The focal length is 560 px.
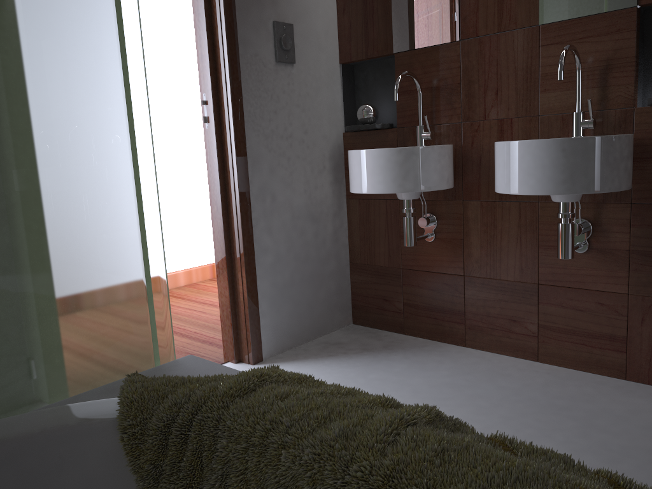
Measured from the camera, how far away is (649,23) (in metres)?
1.90

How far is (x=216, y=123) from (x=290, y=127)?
0.35 metres

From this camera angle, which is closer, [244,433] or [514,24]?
[244,433]

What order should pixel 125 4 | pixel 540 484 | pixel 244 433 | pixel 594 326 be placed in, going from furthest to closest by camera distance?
pixel 594 326 > pixel 125 4 > pixel 244 433 > pixel 540 484

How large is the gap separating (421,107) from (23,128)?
169 centimetres

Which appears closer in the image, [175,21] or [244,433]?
[244,433]

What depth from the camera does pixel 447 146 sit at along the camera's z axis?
7.00ft

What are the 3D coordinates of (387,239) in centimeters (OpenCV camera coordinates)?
(29, -3, 263)

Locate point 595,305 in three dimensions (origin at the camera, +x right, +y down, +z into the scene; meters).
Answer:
(0.98, 0.22, 2.05)

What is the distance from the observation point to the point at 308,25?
8.16 feet

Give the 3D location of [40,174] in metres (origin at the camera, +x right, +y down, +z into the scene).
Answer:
(-0.50, -0.12, 0.98)

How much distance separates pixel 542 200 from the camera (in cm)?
211

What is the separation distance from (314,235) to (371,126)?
553mm

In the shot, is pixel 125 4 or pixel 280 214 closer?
pixel 125 4

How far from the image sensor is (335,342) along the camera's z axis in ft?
8.52

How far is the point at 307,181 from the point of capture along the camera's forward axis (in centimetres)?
255

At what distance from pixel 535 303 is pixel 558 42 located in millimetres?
962

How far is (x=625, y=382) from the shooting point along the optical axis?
6.58 feet

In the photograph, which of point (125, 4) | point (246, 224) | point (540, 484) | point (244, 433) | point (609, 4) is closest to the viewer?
point (540, 484)

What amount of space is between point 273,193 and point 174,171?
1682 millimetres

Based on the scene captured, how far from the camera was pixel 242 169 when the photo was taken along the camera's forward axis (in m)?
2.27

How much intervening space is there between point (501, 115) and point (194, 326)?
1.82 m

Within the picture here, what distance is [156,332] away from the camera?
3.85 feet
